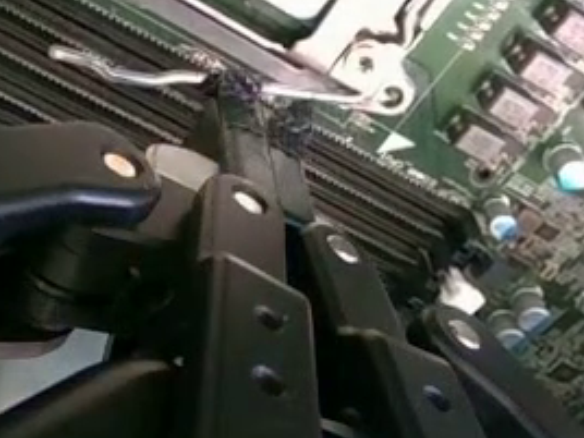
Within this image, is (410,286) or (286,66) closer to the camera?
(286,66)

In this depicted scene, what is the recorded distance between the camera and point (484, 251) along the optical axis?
20.9 centimetres

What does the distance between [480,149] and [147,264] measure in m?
0.111

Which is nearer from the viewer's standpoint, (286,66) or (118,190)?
(118,190)

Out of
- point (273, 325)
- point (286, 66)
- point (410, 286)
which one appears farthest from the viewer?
point (410, 286)

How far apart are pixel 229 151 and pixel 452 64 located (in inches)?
2.97

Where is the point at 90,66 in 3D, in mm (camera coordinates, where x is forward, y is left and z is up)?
(187, 44, 34)

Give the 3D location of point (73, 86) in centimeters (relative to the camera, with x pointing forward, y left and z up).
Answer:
(19.0, 4.9, 3.0)

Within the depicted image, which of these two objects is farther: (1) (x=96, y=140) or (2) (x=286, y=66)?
(2) (x=286, y=66)

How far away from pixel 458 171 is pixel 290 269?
0.100m

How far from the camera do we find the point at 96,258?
4.15 inches

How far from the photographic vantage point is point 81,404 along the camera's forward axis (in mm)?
78

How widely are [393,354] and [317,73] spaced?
0.103 metres

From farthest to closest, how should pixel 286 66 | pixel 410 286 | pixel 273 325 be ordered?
pixel 410 286 > pixel 286 66 > pixel 273 325

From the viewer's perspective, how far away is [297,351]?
0.091m

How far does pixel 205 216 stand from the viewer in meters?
0.112

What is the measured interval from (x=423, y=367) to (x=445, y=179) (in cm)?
11.7

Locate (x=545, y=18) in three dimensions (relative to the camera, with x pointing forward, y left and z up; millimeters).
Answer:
(189, -53, 42)

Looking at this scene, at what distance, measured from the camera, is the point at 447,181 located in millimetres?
214

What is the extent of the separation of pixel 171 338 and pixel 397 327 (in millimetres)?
32

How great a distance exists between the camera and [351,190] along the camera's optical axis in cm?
21.3

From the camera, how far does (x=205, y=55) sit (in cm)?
18.9

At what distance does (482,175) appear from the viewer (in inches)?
8.43
